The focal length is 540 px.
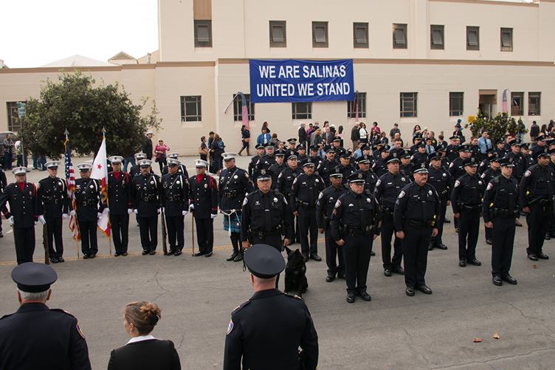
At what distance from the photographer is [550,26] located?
42417mm

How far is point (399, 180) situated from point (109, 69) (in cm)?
2751

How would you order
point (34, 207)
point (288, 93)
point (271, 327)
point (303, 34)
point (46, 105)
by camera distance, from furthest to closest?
1. point (303, 34)
2. point (288, 93)
3. point (46, 105)
4. point (34, 207)
5. point (271, 327)

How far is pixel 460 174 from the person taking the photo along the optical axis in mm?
14120

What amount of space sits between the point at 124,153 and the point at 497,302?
12649 mm

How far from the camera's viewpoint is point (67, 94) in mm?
16072

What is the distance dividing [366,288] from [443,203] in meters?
4.88

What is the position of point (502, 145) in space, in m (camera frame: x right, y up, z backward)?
(7.31, 1.27, -17.19)

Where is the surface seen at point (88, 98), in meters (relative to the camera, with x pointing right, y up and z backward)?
(-5.65, 2.59, -16.21)

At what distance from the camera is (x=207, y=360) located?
653 cm

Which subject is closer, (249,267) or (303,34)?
(249,267)

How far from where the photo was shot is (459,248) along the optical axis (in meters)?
10.5

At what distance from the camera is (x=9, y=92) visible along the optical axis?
33.6m

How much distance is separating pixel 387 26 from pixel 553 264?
104 ft

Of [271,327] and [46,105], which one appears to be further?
[46,105]

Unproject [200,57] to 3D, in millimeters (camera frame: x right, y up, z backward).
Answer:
(-5204, 8633, -36276)

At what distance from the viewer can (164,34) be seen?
117 feet

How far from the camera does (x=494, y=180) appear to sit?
378 inches

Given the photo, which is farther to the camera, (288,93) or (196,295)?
(288,93)

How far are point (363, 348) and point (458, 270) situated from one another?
405 centimetres

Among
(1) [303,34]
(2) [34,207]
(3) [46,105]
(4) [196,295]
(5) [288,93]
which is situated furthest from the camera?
(1) [303,34]

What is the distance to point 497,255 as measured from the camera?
914cm

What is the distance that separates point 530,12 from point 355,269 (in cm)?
4113
